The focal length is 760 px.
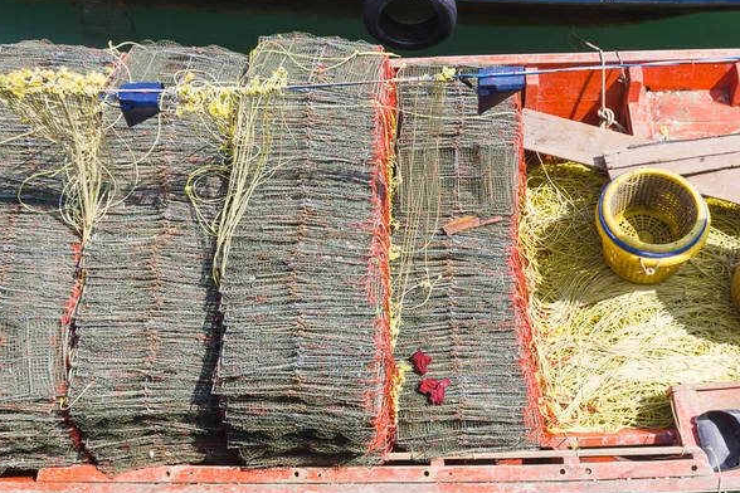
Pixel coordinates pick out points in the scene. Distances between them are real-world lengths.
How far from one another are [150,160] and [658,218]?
4251mm

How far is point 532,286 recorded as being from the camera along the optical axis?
6476 millimetres

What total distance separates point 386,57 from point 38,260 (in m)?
3.14

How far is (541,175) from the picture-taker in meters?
7.05

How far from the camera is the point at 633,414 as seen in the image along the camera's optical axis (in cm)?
590

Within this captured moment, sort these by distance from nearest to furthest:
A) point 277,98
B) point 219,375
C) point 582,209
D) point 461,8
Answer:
point 219,375 → point 277,98 → point 582,209 → point 461,8

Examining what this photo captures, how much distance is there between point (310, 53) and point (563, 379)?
11.0 feet

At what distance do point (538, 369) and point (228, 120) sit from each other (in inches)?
123

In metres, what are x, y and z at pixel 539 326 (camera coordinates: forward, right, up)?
(6.32, 1.41, -0.67)

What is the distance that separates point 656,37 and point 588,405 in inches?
211

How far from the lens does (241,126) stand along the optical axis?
18.1 feet

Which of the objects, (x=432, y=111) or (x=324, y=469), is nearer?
(x=324, y=469)

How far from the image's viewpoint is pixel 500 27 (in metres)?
9.54

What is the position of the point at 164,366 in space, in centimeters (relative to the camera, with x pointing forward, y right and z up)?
(513, -140, -82)

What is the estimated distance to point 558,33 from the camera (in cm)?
947

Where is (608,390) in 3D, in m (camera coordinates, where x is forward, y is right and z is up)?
(6.02, 1.90, -1.15)

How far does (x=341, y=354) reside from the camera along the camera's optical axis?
4920mm

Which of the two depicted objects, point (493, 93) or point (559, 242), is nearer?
point (493, 93)

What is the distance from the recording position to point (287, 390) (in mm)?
4835

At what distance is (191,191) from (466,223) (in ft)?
7.00

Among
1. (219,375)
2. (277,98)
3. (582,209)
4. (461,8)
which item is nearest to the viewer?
(219,375)

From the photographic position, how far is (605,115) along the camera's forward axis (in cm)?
701

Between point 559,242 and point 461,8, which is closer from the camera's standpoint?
point 559,242
